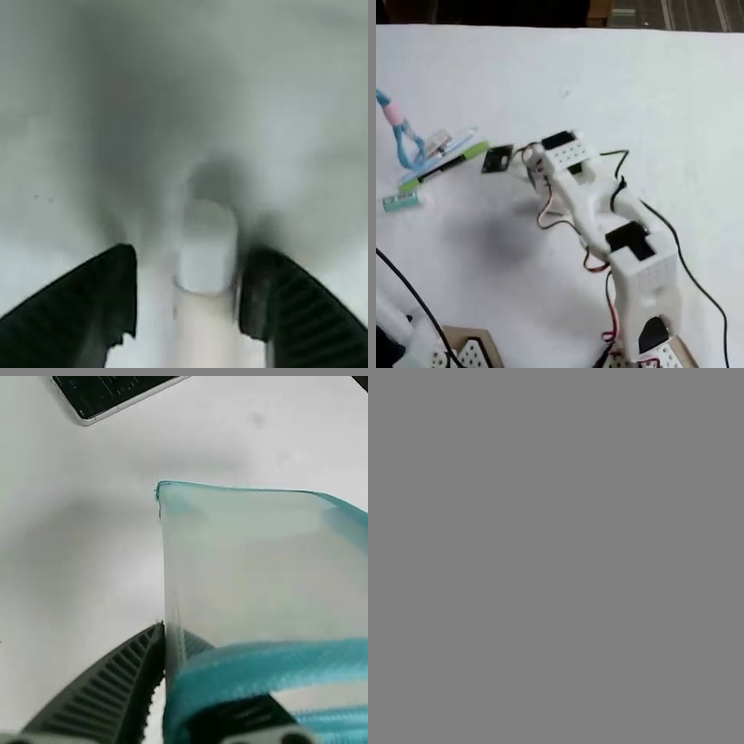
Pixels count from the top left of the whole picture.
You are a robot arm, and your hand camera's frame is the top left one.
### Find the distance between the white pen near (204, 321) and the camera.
Measured from the camera, the white pen near (204, 321) is 14.7 centimeters away.

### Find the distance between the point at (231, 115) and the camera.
Measured from the camera, the point at (231, 115) is 13.0 centimeters away.

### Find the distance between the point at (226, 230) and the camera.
Measured from the camera, the point at (226, 230) is 13.9 centimeters away.

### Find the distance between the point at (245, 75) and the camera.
Measured from the camera, the point at (245, 75) is 12.6 centimeters away.

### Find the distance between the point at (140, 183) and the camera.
Measured from the camera, the point at (140, 183) is 13.8 centimeters away.

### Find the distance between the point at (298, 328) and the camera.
Measured from the camera, the point at (298, 328) is 10.8 centimeters away.

